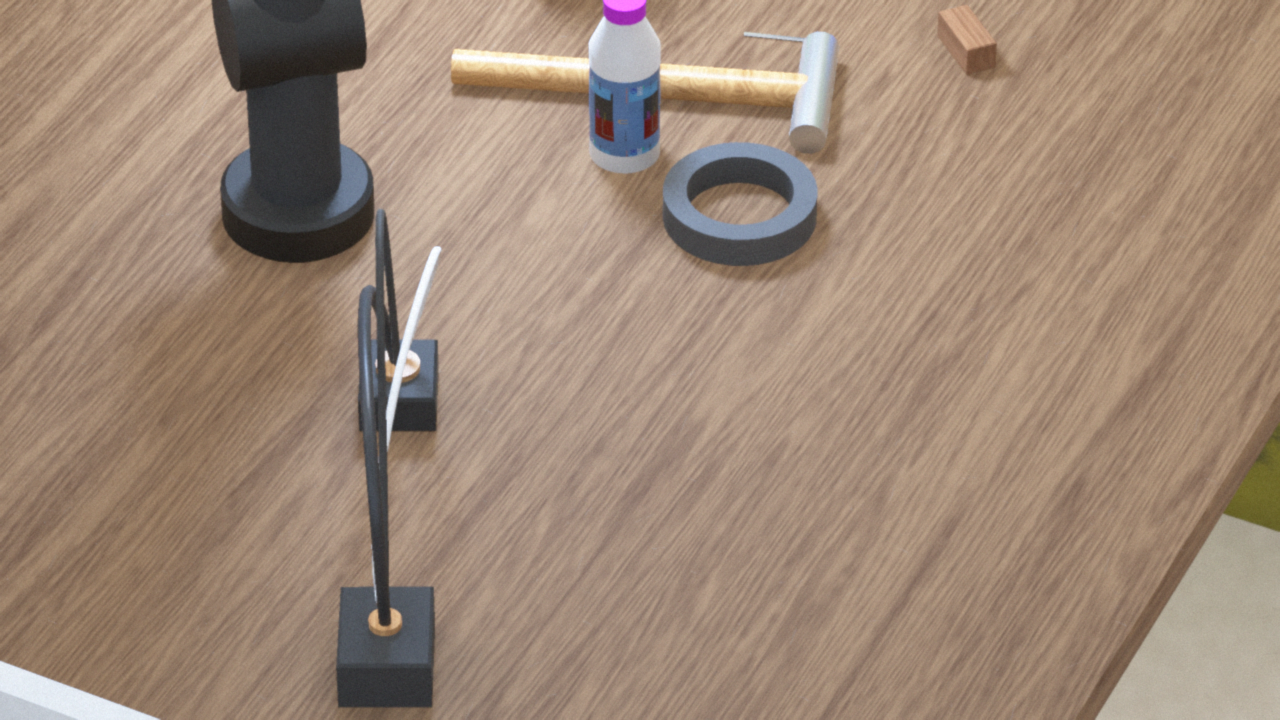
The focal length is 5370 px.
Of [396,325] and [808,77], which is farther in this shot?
[808,77]

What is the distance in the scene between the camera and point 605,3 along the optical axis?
3765mm

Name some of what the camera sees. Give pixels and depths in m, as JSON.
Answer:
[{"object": "block", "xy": [967, 39], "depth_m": 3.921}, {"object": "bottle", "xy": [624, 89], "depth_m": 3.791}]

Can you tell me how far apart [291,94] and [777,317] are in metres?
0.369

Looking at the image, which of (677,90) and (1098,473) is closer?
(1098,473)

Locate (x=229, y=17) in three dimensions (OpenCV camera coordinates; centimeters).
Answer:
(-27.9, -23.3, 365.0)

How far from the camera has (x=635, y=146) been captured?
382.6cm

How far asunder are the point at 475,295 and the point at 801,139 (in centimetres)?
28.0

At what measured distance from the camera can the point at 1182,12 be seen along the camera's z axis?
3.986 m

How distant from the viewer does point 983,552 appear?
3540 millimetres

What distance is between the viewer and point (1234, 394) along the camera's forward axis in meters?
3.660

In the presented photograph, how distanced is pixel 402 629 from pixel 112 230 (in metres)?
0.501

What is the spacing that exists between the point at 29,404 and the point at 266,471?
7.00 inches

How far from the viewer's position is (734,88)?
3884 millimetres

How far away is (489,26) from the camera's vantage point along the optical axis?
3.972 meters

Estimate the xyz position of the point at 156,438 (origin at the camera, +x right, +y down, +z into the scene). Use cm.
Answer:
(-32.6, 5.3, 362.4)

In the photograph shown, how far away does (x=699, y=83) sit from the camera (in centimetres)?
388.6
